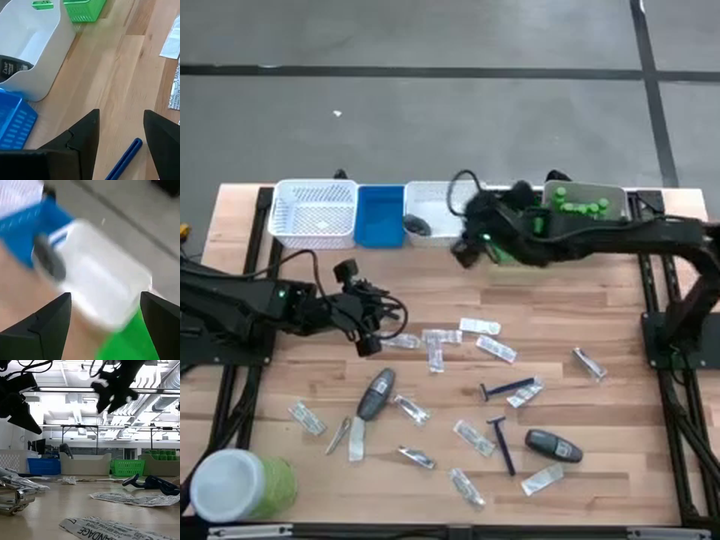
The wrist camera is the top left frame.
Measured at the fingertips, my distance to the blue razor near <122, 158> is 11.3 cm.
